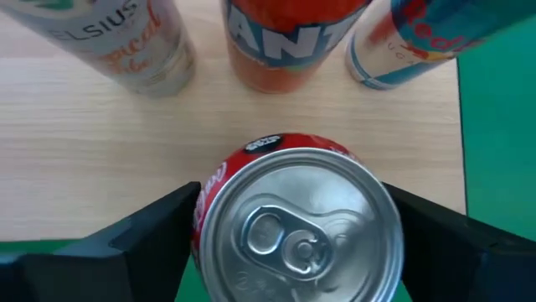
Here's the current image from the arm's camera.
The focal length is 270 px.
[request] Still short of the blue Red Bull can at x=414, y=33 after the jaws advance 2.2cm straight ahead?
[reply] Yes.
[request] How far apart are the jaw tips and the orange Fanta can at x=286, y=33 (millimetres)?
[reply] About 62mm.
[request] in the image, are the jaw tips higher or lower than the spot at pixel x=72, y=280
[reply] Higher.
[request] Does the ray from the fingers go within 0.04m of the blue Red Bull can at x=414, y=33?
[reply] No.
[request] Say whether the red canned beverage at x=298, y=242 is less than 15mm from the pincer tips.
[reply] No.
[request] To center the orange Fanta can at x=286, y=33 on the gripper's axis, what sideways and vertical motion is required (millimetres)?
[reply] Left by 3mm, then up by 61mm.
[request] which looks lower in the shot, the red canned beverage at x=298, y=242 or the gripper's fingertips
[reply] The red canned beverage at x=298, y=242.
